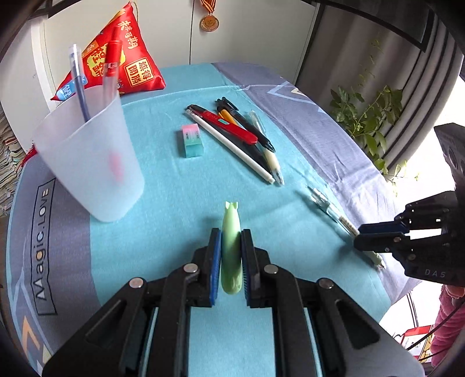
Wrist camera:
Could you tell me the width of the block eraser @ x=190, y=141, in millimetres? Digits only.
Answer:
19
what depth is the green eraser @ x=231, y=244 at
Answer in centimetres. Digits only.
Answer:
11.1
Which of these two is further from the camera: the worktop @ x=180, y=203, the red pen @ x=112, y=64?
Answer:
worktop
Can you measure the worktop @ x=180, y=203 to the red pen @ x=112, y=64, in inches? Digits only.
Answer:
4.8
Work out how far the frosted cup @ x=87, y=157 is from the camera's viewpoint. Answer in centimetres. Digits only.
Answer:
7.7
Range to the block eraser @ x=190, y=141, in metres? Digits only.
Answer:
0.183
